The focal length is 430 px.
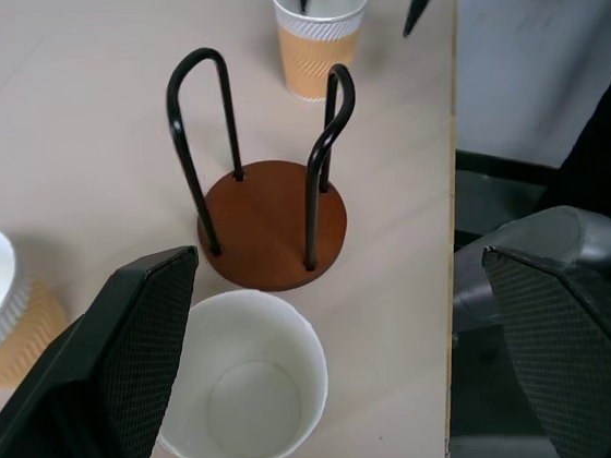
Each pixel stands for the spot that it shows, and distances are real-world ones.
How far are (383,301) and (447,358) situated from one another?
5.2 cm

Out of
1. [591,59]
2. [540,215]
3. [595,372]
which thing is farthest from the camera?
[591,59]

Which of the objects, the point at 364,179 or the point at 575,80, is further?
the point at 575,80

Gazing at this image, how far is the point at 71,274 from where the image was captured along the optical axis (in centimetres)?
29.0

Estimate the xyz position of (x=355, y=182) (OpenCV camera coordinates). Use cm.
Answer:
(3.8, -3.6, 33.1)

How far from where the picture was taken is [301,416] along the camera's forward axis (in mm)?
235

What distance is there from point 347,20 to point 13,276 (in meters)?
0.27

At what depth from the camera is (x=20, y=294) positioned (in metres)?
0.19

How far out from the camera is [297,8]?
0.34 metres

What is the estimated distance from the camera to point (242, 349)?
0.798ft

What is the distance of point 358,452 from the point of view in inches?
9.47

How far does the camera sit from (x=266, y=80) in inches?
15.20

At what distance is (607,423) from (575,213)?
0.36 meters

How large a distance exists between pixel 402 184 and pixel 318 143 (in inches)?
6.10

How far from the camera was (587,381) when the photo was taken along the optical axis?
7.0cm

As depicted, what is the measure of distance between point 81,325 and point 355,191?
27.5 centimetres

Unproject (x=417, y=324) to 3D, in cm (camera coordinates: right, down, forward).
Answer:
(7.2, 6.1, 27.7)

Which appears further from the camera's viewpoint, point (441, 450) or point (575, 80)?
point (575, 80)

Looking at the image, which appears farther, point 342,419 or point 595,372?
point 342,419

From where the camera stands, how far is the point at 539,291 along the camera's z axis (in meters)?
0.08

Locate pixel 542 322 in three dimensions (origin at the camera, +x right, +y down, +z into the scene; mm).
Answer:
(45, 18, 82)

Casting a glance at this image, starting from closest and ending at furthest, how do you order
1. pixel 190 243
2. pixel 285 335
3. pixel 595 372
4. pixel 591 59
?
1. pixel 595 372
2. pixel 285 335
3. pixel 190 243
4. pixel 591 59

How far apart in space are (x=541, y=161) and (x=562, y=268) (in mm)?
1154
